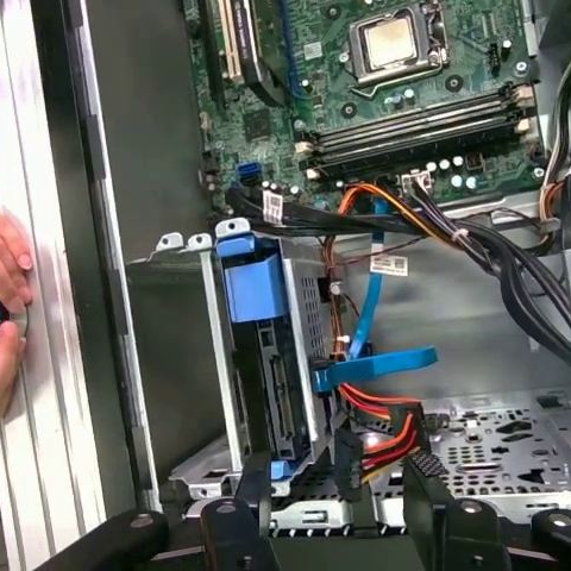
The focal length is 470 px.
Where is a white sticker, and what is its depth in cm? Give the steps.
Pixel: (273, 201)
Opposite edges: (273, 193), (273, 223)
Apparent size = 223 - 193 = 30 px
Actual size ≈ 1.9 cm
Depth = focal length × actual size / apparent size = 470 × 1.9 / 30 = 29.8 cm
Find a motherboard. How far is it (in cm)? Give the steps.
Pixel: (328, 94)
Opposite edges: (198, 106), (533, 95)
Apparent size = √((533 - 198)² + (106 - 95)²) = 335 px
Actual size ≈ 24.7 cm
Depth = focal length × actual size / apparent size = 470 × 24.7 / 335 = 34.7 cm
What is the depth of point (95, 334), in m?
0.22
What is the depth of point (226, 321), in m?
0.23
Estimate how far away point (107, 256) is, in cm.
22.8
